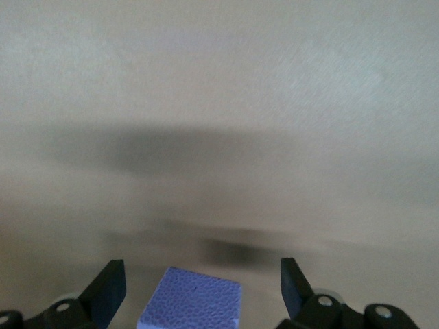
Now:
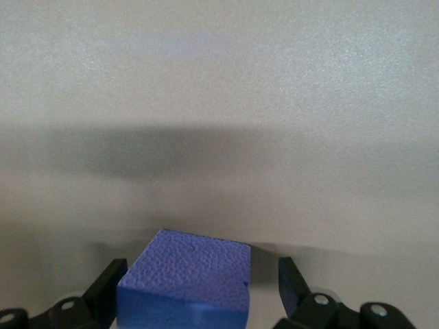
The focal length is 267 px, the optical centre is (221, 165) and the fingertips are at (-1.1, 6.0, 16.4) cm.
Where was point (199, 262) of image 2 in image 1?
[200, 301]
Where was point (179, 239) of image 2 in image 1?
[184, 278]
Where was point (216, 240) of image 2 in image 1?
[214, 279]
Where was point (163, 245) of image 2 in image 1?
[171, 283]
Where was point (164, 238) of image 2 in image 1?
[171, 277]
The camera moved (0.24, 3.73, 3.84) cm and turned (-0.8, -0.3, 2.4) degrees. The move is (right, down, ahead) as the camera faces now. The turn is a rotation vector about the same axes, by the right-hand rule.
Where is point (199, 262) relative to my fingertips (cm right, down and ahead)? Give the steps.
Match in image 1: (200, 301)
Lens distortion: small
Corrected for the turn = (200, 301) rotated by (0.8, 0.3, -2.4) degrees = (207, 297)
Shift in y = 297 − 262 = 35 px
Pixels from centre = 297 − 165 = 132 px
Depth = (focal length × move down − pixels from centre × move ahead) / shift = (267 × 3.73 − 132 × 3.84) / 35 = (995.91 − 506.88) / 35 = 489.03 / 35 = 14.0 cm
Right of the camera = (x − centre x) × depth / focal length = (199 − 221) × 14.0 / 267 = -1.2 cm
Down from the camera = (y − centre y) × depth / focal length = (262 − 165) × 14.0 / 267 = 5.1 cm
Offset = (right, down, depth) − fingertips = (-1.2, 5.1, 14.0) − (-1.1, 6.0, 16.4) = (-0.1, -0.9, -2.4) cm
Is that point where the fingertips would close? maybe
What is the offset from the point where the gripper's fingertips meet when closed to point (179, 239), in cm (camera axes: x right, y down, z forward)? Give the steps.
Match in image 1: (184, 278)
Lens distortion: small
Corrected for the turn = (184, 278) rotated by (0.8, 0.3, -2.4) degrees = (190, 275)
Shift in y = 275 − 239 = 36 px
Pixels from centre = 275 − 165 = 110 px
Depth = (focal length × move down − pixels from centre × move ahead) / shift = (267 × 3.73 − 110 × 3.84) / 36 = (995.91 − 422.4) / 36 = 573.51 / 36 = 15.9 cm
Right of the camera = (x − centre x) × depth / focal length = (179 − 221) × 15.9 / 267 = -2.5 cm
Down from the camera = (y − centre y) × depth / focal length = (239 − 165) × 15.9 / 267 = 4.4 cm
Offset = (right, down, depth) − fingertips = (-2.5, 4.4, 15.9) − (-1.1, 6.0, 16.4) = (-1.4, -1.6, -0.5) cm
Is that point where the fingertips would close? maybe
